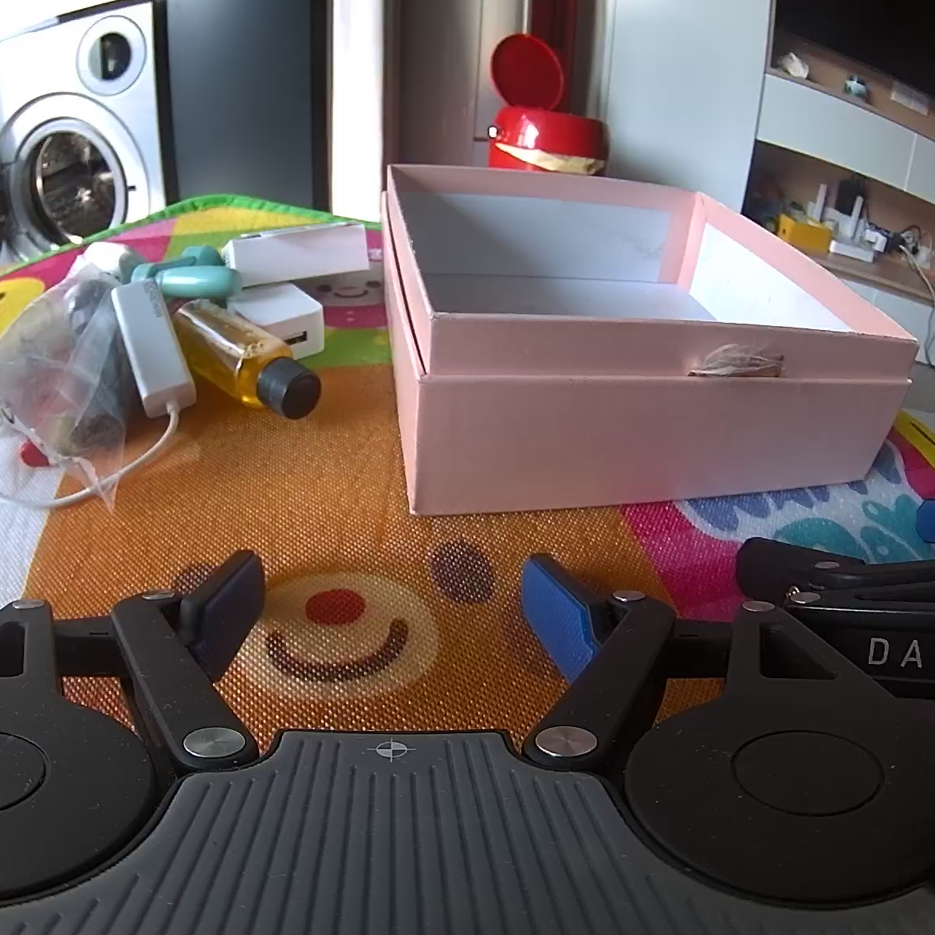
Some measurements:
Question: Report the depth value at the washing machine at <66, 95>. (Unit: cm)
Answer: 105.0 centimeters

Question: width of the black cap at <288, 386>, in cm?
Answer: 2.4 centimeters

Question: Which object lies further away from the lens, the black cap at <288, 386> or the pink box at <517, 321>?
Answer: the black cap

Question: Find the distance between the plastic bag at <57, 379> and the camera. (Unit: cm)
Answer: 18.6 centimeters

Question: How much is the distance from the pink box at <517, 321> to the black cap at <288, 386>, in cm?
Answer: 9.1 centimeters

